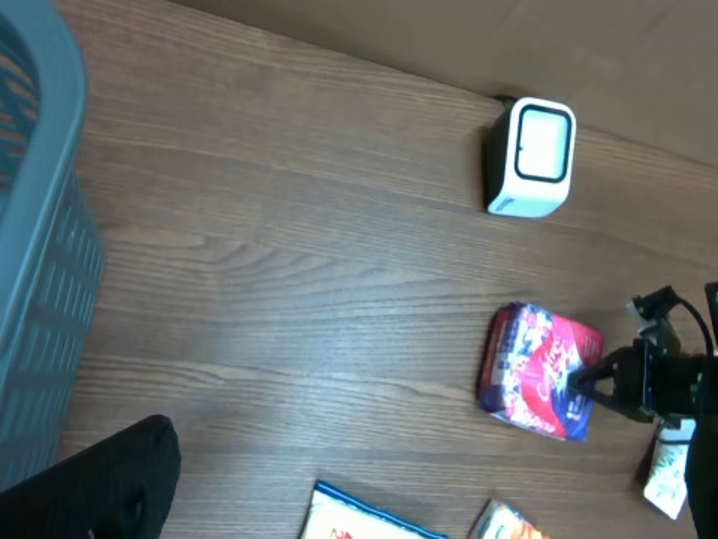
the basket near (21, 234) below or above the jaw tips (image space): Above
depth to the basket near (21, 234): 20cm
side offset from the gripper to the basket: Left by 17cm
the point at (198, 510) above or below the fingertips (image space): Below
